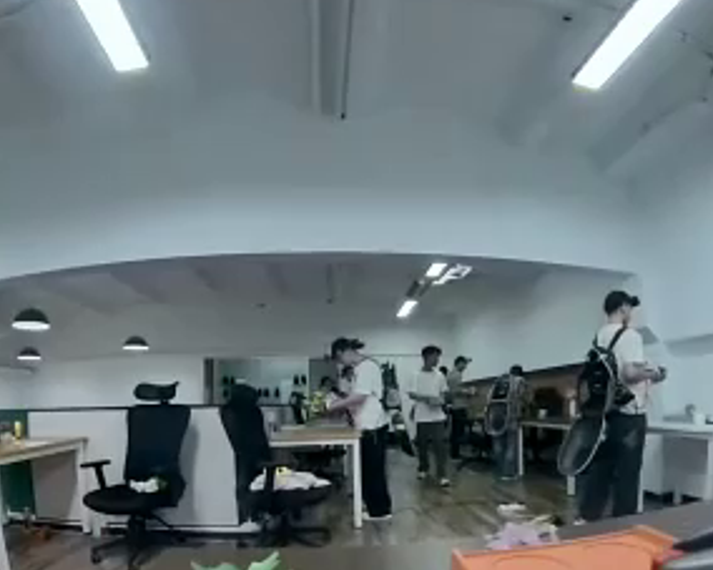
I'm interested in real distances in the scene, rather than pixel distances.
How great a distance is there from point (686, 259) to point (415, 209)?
2.332 metres

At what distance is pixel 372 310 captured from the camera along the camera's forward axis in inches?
213.80

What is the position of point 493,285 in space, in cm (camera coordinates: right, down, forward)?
(201.0, -5.8, 553.2)

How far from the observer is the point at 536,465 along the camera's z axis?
442.2 centimetres

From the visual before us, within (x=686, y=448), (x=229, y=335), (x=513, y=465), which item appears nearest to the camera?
(x=686, y=448)

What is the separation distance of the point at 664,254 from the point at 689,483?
2.053 metres

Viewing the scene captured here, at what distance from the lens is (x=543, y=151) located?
337.7 cm

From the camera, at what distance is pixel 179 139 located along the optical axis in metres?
3.139

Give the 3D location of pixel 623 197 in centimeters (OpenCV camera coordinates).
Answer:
(253.4, -98.7, 334.0)

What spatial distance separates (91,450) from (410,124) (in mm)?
3647

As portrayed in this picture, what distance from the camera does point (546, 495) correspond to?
3.118 m

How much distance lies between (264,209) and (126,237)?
3.725 feet

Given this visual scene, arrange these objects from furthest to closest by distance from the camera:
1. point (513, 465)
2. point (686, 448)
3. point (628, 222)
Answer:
point (513, 465), point (628, 222), point (686, 448)

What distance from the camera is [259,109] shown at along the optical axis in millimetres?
3244

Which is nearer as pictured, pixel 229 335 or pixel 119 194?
pixel 119 194

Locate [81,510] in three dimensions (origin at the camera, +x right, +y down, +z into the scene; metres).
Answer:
(-2.127, 1.548, 2.154)

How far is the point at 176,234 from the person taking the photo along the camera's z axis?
2934 millimetres

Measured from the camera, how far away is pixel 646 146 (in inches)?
113.72

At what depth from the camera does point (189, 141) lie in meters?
3.137

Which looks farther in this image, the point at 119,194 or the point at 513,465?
the point at 513,465

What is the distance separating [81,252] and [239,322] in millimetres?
2683

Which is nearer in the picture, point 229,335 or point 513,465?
point 513,465

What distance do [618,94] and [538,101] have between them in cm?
63.9
